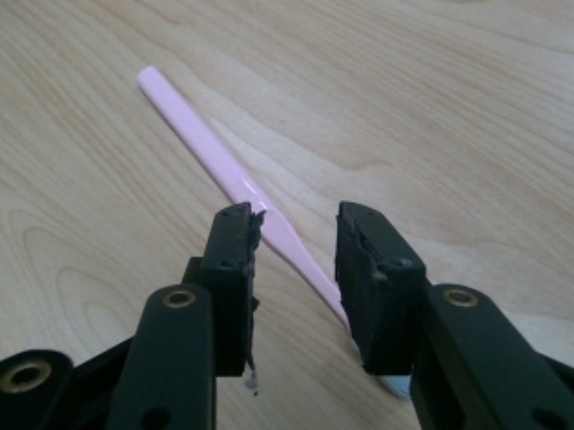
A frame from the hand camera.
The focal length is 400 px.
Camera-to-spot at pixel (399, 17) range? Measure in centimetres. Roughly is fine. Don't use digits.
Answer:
nineteen centimetres
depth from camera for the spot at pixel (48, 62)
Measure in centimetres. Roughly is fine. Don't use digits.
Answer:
twenty-one centimetres
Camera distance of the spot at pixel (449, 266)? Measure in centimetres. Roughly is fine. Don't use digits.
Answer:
fifteen centimetres
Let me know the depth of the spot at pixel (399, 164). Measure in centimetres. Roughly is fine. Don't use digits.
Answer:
seventeen centimetres
